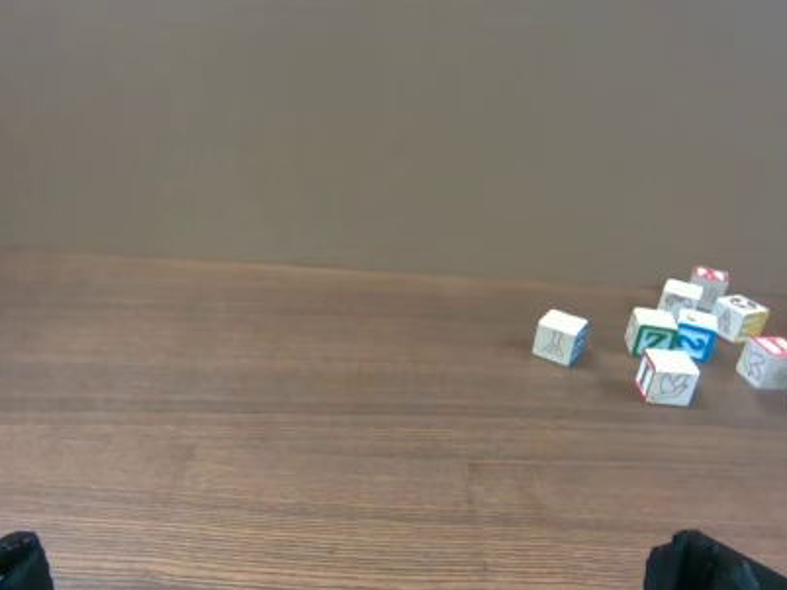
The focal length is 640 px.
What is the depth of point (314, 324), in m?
0.529
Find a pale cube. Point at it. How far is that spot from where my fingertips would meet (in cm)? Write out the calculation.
Where the fingertips would meet: pixel (353, 565), depth ≈ 9.5 cm
Pale cube: pixel (668, 375), depth ≈ 44.3 cm
Ahead = object depth − fingertip depth = 44.3 − 9.5 = 34.8 cm
Right of the fingertips ≈ 21.7 cm
Down from the fingertips ≈ -0.9 cm
Total distance = √(ahead² + right² + down²) = √(34.8² + 21.7² + (-0.9)²) = 41.0 cm
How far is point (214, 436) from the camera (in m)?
0.391
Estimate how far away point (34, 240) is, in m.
0.628
